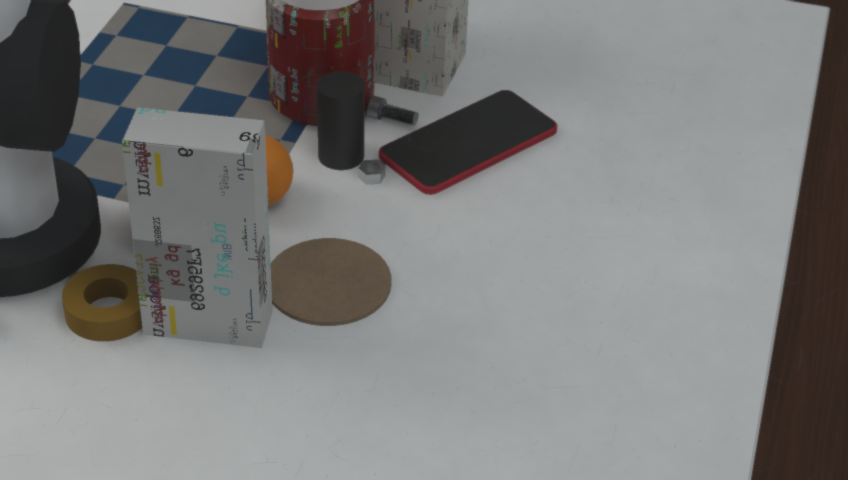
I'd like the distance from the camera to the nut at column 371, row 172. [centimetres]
135cm
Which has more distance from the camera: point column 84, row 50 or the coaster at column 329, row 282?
point column 84, row 50
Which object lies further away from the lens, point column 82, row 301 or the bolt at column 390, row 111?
the bolt at column 390, row 111
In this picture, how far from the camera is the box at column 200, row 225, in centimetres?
114cm
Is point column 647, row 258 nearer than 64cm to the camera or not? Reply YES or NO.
NO
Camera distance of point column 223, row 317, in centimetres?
119cm
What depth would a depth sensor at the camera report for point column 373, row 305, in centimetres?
124cm
